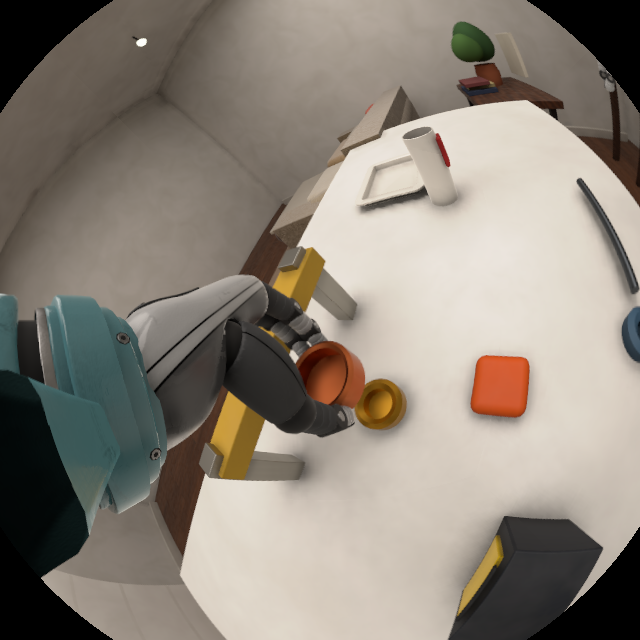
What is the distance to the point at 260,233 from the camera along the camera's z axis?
11.323 ft

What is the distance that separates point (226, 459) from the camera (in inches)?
7.25

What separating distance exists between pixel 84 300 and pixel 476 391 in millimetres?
268

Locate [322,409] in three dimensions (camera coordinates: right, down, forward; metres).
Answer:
(0.001, 0.046, 0.112)

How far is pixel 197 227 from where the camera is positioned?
104.68 inches

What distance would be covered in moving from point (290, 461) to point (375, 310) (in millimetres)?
242

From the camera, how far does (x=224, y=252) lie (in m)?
3.005

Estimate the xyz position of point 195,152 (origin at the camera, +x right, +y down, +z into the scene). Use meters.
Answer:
(-1.862, -2.505, 2.430)

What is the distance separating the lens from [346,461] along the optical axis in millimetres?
244

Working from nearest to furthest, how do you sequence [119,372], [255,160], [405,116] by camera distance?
[119,372] < [405,116] < [255,160]

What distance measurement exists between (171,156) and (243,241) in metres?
1.794

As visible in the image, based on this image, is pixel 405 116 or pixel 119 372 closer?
pixel 119 372

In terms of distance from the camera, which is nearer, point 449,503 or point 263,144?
point 449,503

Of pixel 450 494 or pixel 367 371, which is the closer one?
pixel 450 494

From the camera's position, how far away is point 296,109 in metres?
1.993

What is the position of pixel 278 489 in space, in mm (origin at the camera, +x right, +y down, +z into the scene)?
(-62, 252, 273)

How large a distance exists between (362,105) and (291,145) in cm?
118.3

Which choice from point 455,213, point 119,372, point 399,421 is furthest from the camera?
point 455,213

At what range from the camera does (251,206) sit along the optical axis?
10.774 feet

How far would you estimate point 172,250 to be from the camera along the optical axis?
2429mm

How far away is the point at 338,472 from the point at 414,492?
0.324 ft

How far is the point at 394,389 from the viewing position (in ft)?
0.776

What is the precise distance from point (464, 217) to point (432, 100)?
2.587m
